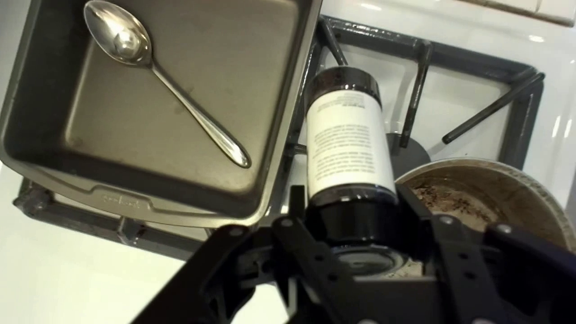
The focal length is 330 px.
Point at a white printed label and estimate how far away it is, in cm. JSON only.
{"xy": [348, 155], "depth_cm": 14.4}
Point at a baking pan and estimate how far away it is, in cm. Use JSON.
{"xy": [105, 140], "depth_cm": 30.0}
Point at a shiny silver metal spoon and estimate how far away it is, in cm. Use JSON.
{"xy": [119, 33], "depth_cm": 28.4}
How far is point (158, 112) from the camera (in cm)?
30.0
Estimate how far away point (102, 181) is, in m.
0.254
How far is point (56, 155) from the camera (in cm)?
28.5
